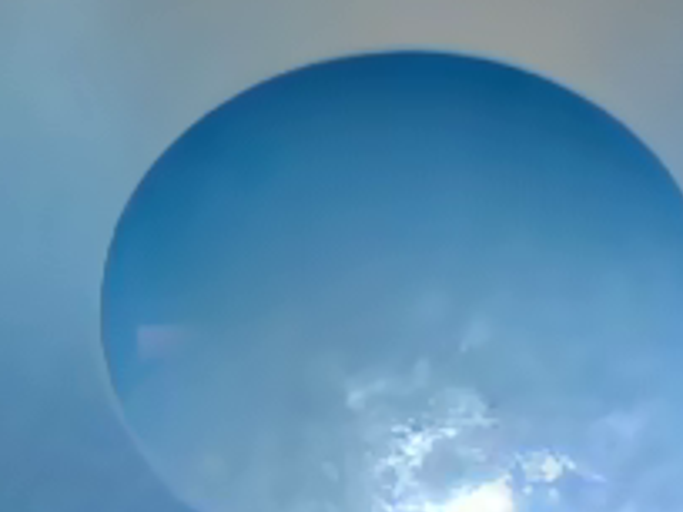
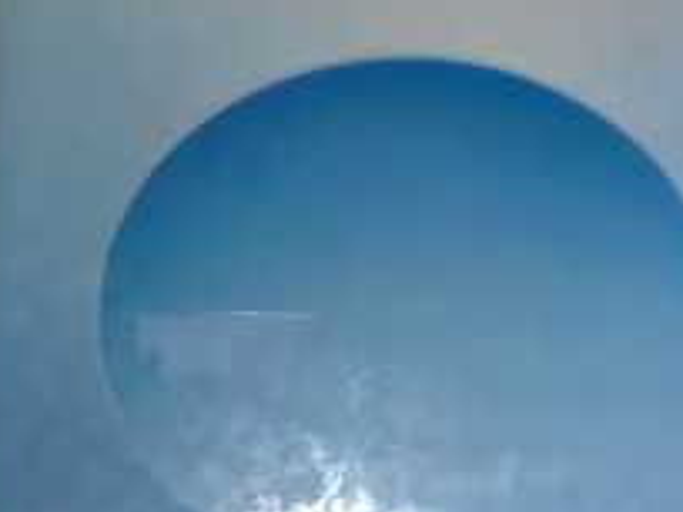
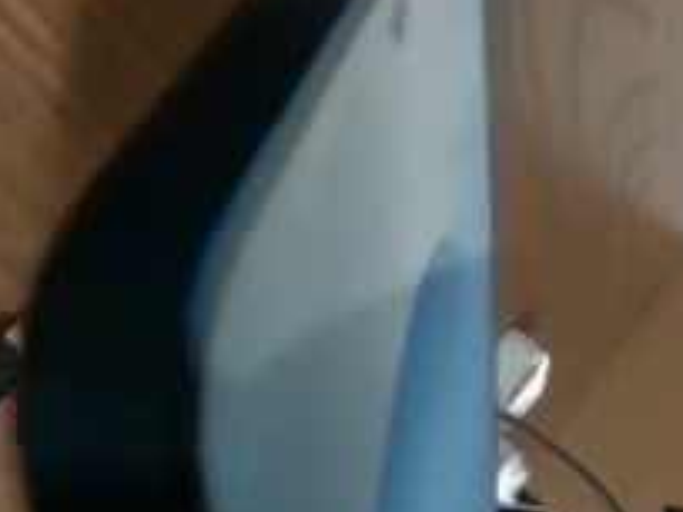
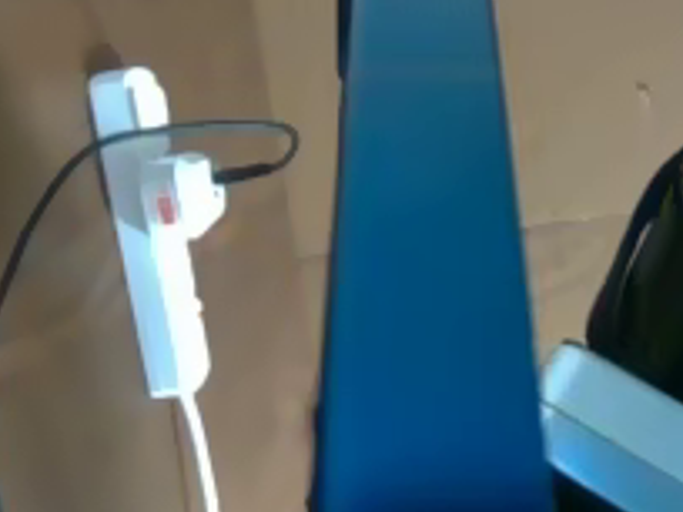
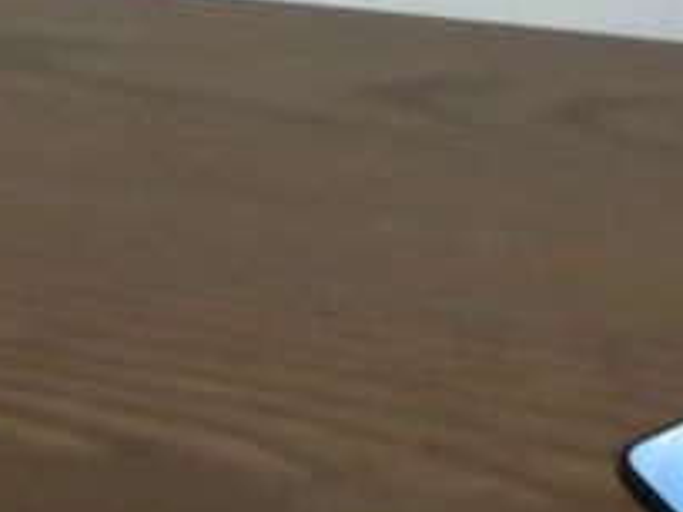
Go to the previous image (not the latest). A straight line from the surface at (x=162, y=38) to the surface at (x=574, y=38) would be 40.0 centimeters long.
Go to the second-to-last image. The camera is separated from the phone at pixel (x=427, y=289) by 7.6 centimeters.
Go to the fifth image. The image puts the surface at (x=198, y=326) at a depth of 37.8 centimeters.
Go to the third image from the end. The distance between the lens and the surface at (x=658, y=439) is 100.3 centimeters.
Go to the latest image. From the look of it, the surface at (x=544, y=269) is 41.4 centimeters from the camera.
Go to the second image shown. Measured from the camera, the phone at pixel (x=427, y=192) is 7.4 centimeters away.
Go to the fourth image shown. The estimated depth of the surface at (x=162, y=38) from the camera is 80.3 centimeters.
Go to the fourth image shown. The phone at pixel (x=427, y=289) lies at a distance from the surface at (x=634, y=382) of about 12.3 centimeters.
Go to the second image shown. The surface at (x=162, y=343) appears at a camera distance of 8.0 centimeters.
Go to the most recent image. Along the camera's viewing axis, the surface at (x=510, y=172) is 47.3 centimeters out.
